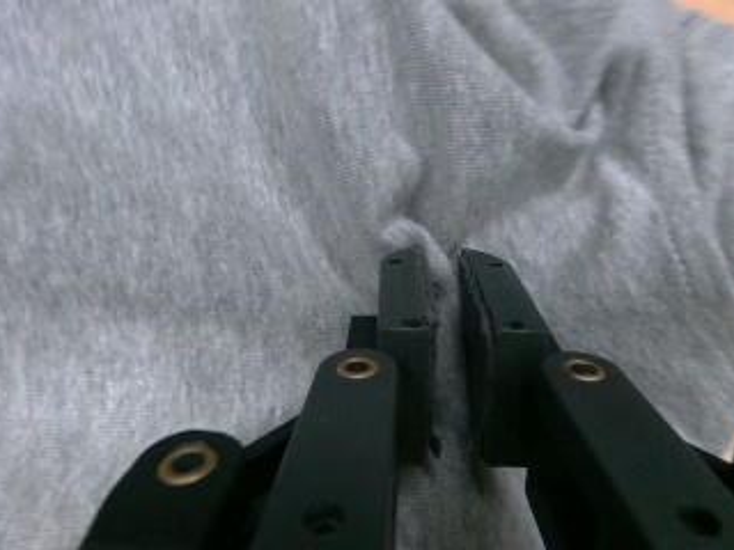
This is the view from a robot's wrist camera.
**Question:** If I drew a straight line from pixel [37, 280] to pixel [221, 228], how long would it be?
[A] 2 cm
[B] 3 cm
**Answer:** [B]

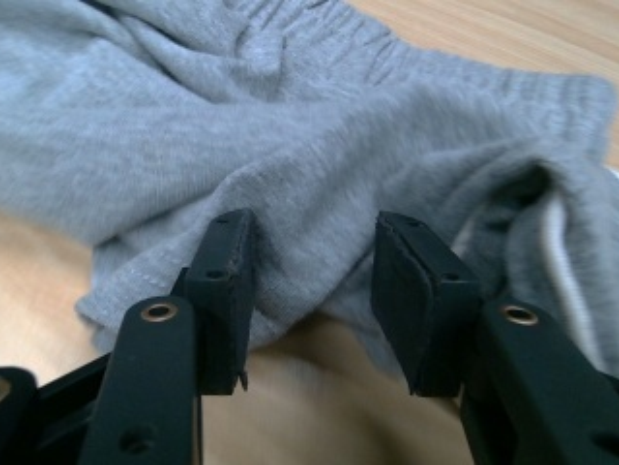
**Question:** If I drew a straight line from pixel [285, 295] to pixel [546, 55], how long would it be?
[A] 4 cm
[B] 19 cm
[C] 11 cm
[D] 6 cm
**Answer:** [B]

